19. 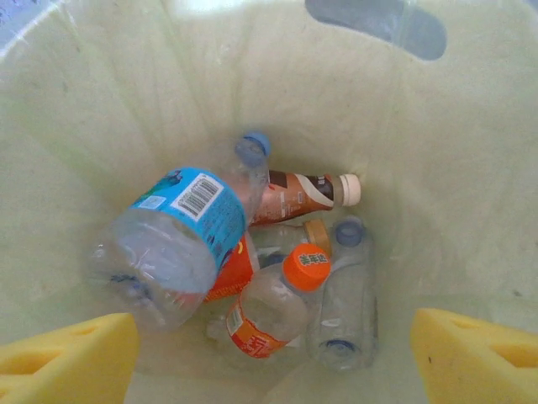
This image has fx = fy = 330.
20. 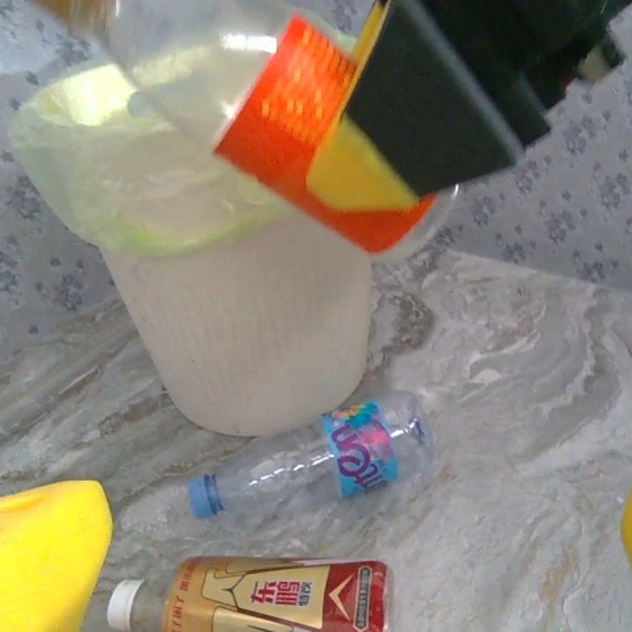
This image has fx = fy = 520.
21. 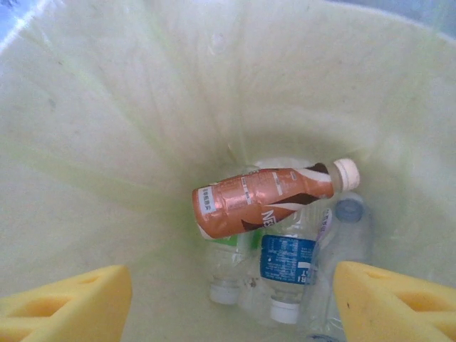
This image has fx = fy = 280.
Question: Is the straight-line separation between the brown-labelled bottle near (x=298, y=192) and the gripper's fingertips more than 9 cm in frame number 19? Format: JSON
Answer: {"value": true}

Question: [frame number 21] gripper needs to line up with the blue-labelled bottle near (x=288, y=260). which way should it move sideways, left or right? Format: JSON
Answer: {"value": "right"}

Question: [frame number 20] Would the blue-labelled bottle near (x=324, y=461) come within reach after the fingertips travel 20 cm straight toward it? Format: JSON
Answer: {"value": false}

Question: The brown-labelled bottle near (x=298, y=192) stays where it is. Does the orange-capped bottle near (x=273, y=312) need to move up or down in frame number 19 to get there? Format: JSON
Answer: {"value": "up"}

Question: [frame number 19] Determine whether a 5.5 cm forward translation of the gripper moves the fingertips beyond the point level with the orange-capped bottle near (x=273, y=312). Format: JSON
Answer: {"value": false}

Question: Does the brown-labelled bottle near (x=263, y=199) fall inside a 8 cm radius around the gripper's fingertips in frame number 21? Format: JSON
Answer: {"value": false}

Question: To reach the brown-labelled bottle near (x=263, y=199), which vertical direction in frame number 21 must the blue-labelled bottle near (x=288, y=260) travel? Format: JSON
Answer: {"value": "up"}

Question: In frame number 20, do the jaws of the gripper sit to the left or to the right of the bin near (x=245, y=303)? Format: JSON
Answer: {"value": "right"}

